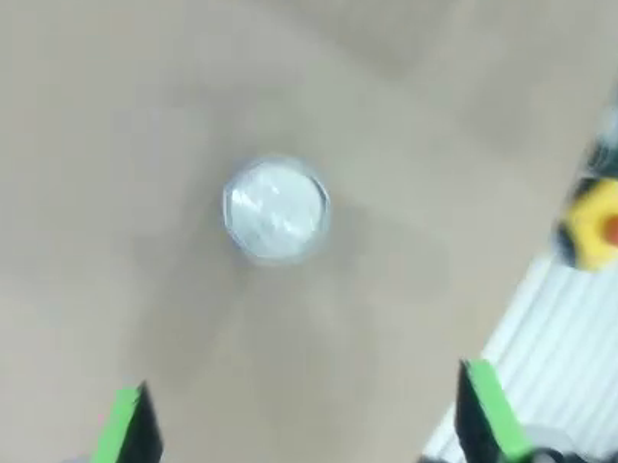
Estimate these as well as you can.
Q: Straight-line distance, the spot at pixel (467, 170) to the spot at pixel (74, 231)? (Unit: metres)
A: 0.300 metres
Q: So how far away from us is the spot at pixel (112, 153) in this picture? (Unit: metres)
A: 0.375 metres
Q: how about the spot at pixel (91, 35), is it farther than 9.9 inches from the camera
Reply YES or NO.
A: YES
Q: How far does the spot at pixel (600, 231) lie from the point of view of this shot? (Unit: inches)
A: 20.8 inches
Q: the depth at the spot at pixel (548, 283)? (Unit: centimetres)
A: 58.9 centimetres
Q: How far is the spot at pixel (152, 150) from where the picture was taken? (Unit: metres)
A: 0.379 metres
